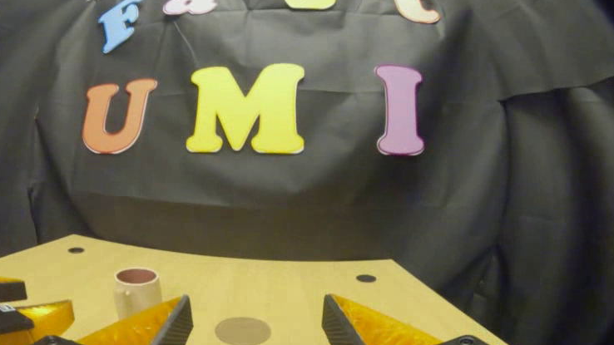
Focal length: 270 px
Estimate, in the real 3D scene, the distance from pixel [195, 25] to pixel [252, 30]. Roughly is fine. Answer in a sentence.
I get 22 cm.
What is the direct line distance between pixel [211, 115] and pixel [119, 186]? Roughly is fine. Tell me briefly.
Just about 41 cm.
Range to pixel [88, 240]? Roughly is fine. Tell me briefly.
Close to 66 cm.
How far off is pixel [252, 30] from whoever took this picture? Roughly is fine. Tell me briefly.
Somewhere near 78 cm.
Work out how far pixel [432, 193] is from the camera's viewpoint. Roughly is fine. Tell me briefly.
74 cm from the camera.
